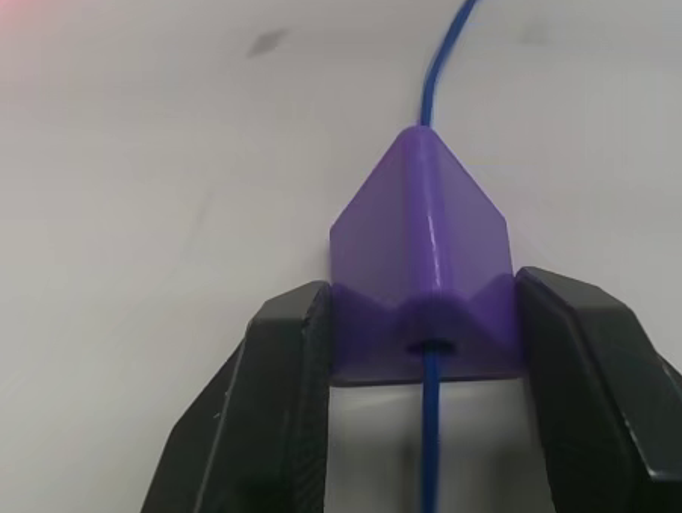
depth of the purple wedge
Answer: around 8.1 centimetres
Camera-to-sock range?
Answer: not in this picture
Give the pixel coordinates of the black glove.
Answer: not found
